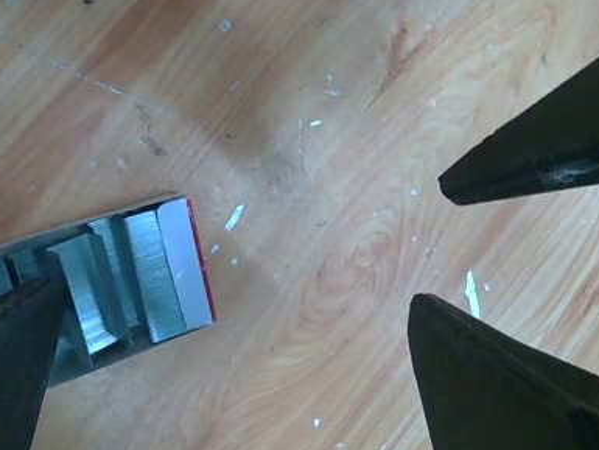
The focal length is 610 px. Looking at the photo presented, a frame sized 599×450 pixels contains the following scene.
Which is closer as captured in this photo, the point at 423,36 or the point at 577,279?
the point at 423,36

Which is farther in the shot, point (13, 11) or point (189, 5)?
point (189, 5)

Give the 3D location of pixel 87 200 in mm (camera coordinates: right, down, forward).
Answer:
(-56, -7, 157)

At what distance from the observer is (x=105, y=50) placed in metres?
0.153

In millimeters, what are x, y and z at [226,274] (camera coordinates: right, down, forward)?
(-22, 15, 182)

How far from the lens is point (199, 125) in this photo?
6.66 inches

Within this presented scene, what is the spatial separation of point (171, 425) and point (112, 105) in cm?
9.7

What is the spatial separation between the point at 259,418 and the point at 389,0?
139 mm

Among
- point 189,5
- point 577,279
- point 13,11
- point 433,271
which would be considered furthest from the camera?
point 577,279

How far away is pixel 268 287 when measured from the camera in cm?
19.0

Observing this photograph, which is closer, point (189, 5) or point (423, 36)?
point (189, 5)

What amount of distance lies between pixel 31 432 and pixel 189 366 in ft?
0.195

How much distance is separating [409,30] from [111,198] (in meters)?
0.109

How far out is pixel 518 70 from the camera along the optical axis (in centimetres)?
22.6

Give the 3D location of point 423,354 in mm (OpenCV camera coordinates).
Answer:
(27, 29, 138)

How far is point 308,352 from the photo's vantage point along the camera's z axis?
0.661 feet

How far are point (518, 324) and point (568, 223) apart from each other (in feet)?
0.148

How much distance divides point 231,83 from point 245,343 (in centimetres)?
7.9

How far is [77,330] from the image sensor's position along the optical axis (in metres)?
0.152

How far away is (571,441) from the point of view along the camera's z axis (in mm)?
80

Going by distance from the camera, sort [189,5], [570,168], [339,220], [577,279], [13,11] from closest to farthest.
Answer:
[570,168] → [13,11] → [189,5] → [339,220] → [577,279]

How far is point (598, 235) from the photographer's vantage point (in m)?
0.264

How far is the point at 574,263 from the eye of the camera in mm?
260
